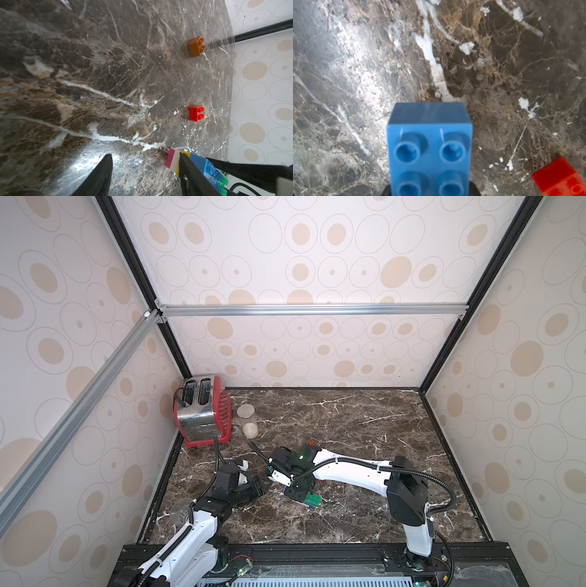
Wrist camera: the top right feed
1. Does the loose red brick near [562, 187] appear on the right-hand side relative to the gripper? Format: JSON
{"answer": true}
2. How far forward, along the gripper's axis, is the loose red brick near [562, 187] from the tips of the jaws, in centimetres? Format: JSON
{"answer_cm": 4.3}
